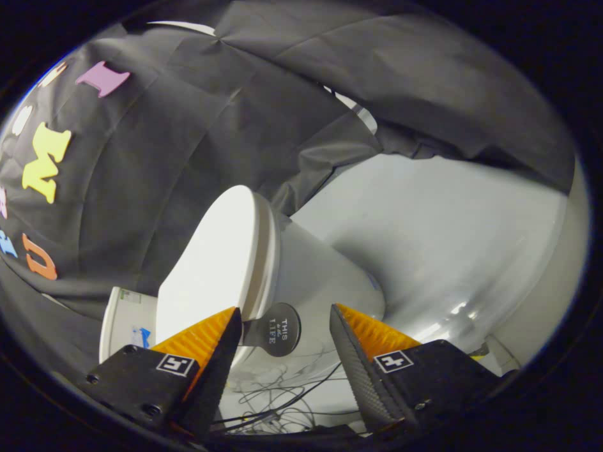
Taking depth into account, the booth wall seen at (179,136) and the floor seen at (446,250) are 104cm apart.
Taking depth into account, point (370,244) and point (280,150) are 64cm apart.
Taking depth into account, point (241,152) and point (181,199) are 37cm apart.
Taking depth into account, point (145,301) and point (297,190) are 90cm apart.
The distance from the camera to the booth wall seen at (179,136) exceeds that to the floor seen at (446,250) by 26cm.
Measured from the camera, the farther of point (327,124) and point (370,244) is point (327,124).
